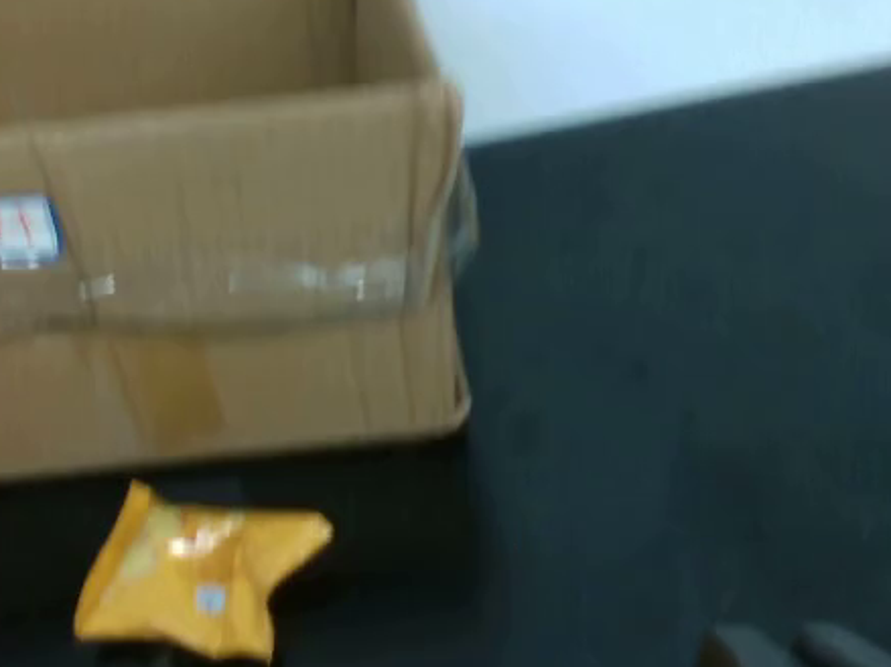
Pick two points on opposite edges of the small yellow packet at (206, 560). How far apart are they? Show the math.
Physical span ≈ 5.7 cm
Edges: (191, 649), (215, 509)
Span in pixels = √((215 - 191)² + (649 - 509)²) = 142 px
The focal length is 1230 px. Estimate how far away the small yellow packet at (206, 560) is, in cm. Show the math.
Depth = focal length × physical span / span in pixels = 1230 × 5.7 / 142 = 49.4 cm
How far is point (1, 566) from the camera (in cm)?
51.5
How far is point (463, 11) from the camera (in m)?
0.624
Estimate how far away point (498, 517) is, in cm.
50.0
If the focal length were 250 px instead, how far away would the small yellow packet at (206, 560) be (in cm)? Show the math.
Depth = focal length × physical span / span in pixels = 250 × 5.7 / 142 = 10.0 cm
